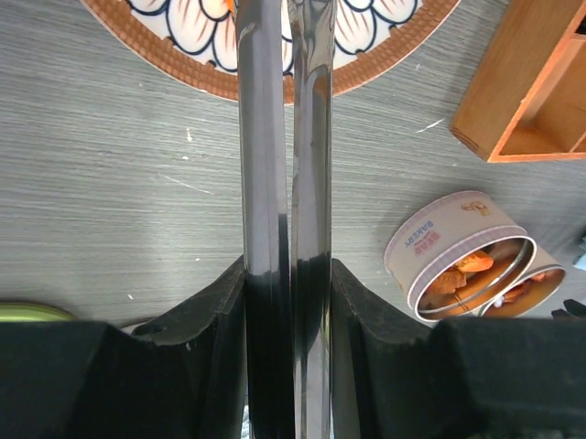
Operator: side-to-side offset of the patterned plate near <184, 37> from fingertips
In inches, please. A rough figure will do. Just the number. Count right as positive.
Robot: -2
